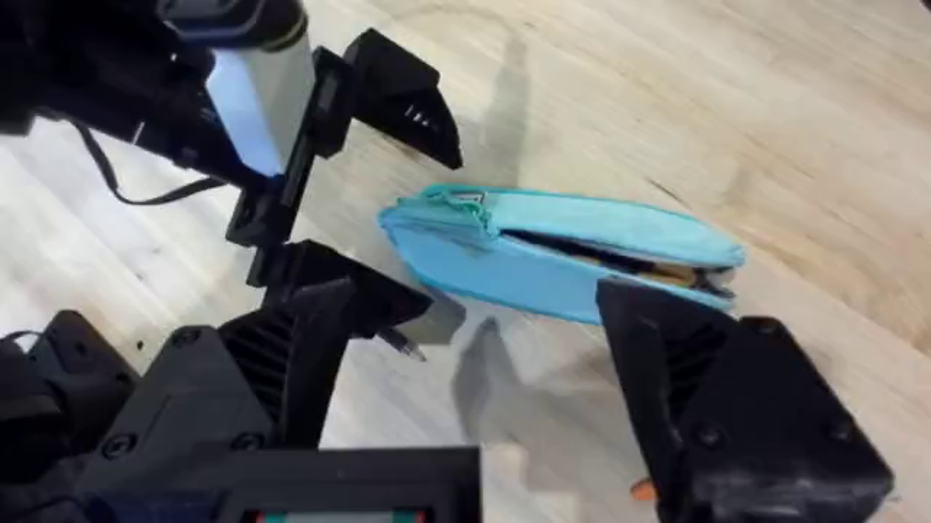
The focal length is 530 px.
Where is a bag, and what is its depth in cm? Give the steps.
Pixel: (515, 247)
Opposite edges: (390, 237), (724, 275)
Span in pixels = √((724 - 390)² + (275 - 237)²) = 336 px
Real span ≈ 22.5 cm
Depth = focal length · real span / span in pixels = 530 · 22.5 / 336 = 35.5 cm
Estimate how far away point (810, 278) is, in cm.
36.0
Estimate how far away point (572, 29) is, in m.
0.43
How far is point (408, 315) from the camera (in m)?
0.33
